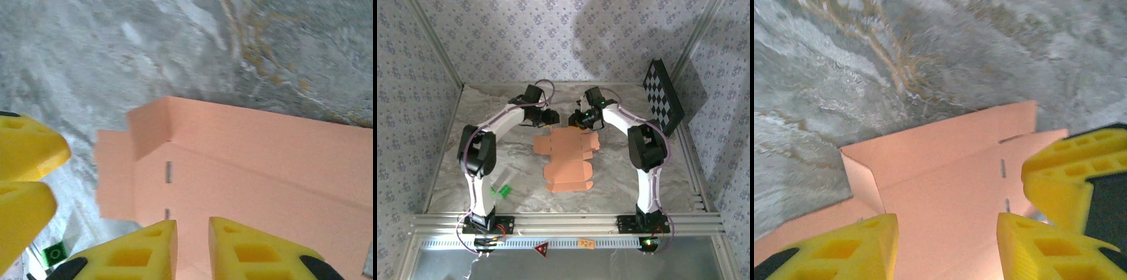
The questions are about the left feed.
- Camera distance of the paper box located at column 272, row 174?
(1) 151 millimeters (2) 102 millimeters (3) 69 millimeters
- 1
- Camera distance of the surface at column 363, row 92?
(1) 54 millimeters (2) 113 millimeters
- 2
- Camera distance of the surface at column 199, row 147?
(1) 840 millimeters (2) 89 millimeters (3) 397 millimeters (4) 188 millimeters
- 4
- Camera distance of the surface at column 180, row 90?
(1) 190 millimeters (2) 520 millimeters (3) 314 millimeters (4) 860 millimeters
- 1
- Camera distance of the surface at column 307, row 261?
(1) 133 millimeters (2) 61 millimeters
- 2
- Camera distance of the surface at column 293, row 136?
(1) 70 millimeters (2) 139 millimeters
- 2
